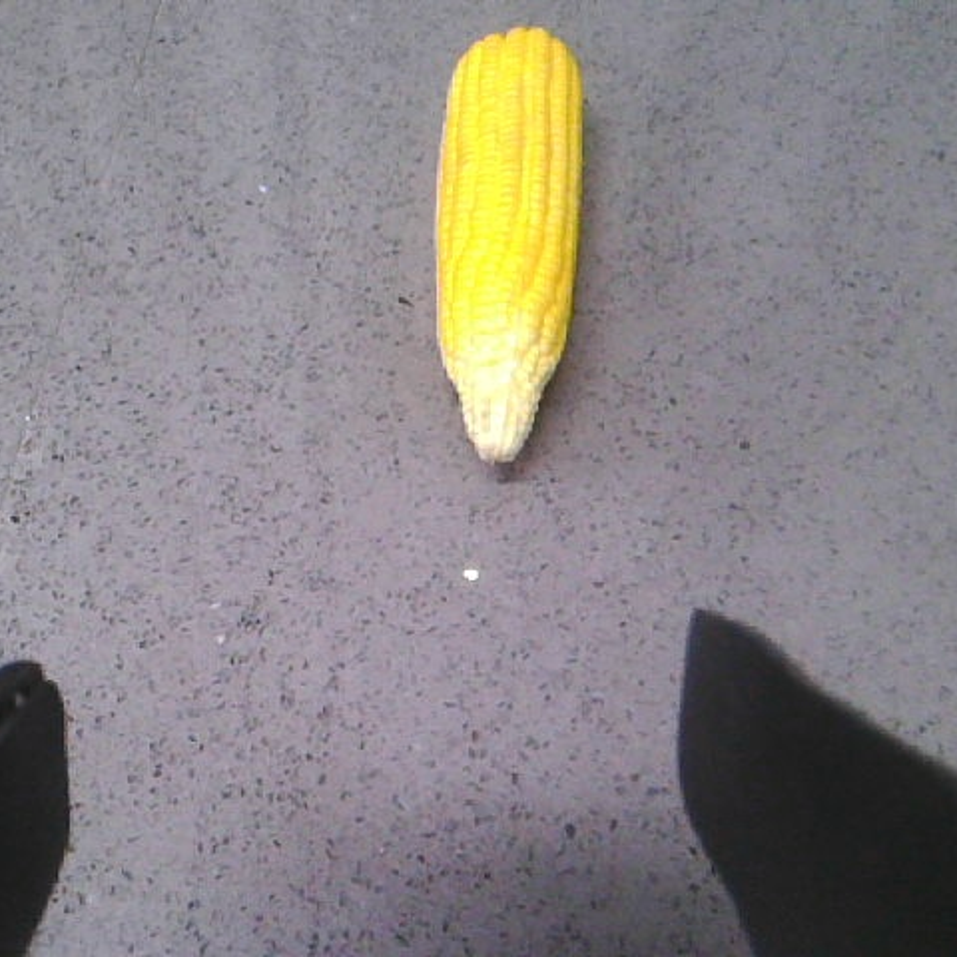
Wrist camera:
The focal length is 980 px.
<question>How far should the end effector advance along its axis to be level with the corn at column 515, row 98 in centimetres? Answer in a sentence.</question>
<answer>I'd say 26.9 cm.</answer>
<question>Tell me if the corn at column 515, row 98 is further right than the fingers. Write 1 for yes and 0 for no.</question>
<answer>1</answer>
<question>Compute the up-down displacement of the corn at column 515, row 98 from the gripper's pointing axis in the gripper frame. (in centimetres) Tell me briefly.</question>
<answer>Looks like 6.7 cm up.</answer>
